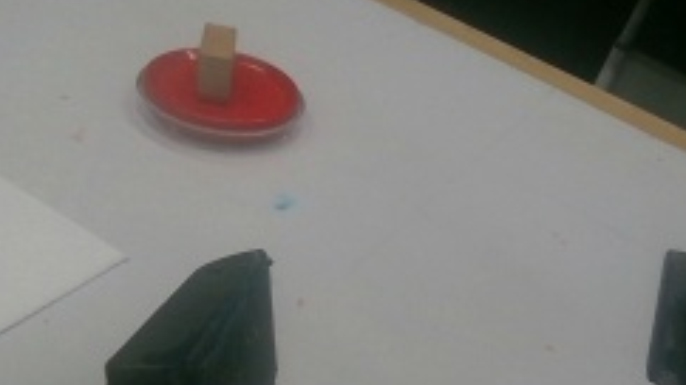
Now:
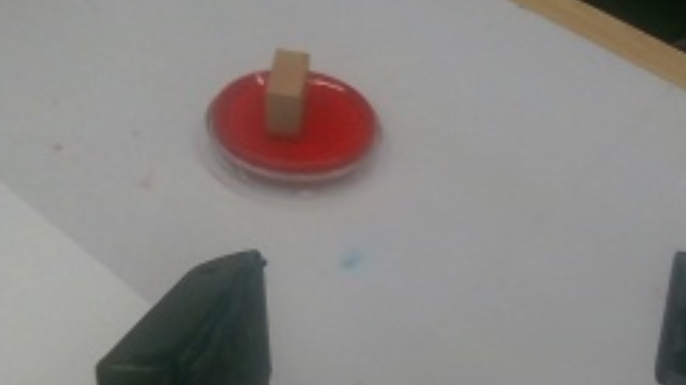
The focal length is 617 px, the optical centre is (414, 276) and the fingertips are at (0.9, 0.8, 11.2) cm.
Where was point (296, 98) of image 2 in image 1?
[229, 63]
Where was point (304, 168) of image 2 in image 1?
[235, 127]
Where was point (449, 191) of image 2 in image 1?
[368, 154]
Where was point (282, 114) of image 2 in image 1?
[215, 78]
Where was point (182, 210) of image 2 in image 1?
[117, 160]
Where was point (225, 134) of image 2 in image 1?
[156, 95]
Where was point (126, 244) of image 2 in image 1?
[62, 186]
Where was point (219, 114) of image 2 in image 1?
[150, 79]
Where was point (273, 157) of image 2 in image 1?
[204, 116]
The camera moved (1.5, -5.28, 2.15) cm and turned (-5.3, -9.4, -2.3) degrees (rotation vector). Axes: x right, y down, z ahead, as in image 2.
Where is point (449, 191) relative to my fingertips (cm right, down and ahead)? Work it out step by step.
Same point in image 1: (368, 154)
Lens distortion: small
Corrected for the turn = (368, 154) rotated by (5.3, 9.4, 2.3) degrees = (476, 93)
Parallax in y = 93 - 191 = -98 px
Pixels from centre = 93 - 276 = -183 px
Depth = (focal length · move down - pixels from centre · move ahead) / parallax = (617 · (-5.28) - (-183) · 2.15) / (-98) = (-3257.76 - (-393.45)) / (-98) = -2864.31 / (-98) = 29.2 cm
Right of the camera = (x - centre x) · depth / focal length = (449 - 414) · 29.2 / 617 = 1.7 cm
Down from the camera = (y - centre y) · depth / focal length = (191 - 276) · 29.2 / 617 = -4.0 cm
Offset = (right, down, depth) - fingertips = (1.7, -4.0, 29.2) - (0.9, 0.8, 11.2) = (0.8, -4.8, 18.0) cm
If I closed now, would that point be between the fingertips? no
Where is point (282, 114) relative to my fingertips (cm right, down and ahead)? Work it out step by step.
Same point in image 1: (215, 78)
Lens distortion: small
Corrected for the turn = (215, 78) rotated by (5.3, 9.4, 2.3) degrees = (326, 16)
Parallax in y = 16 - 114 = -98 px
Pixels from centre = 16 - 276 = -260 px
Depth = (focal length · move down - pixels from centre · move ahead) / parallax = (617 · (-5.28) - (-260) · 2.15) / (-98) = (-3257.76 - (-559)) / (-98) = -2698.76 / (-98) = 27.5 cm
Right of the camera = (x - centre x) · depth / focal length = (282 - 414) · 27.5 / 617 = -5.9 cm
Down from the camera = (y - centre y) · depth / focal length = (114 - 276) · 27.5 / 617 = -7.2 cm
Offset = (right, down, depth) - fingertips = (-5.9, -7.2, 27.5) - (0.9, 0.8, 11.2) = (-6.8, -8.0, 16.3) cm
If I closed now, would that point be between the fingertips? no
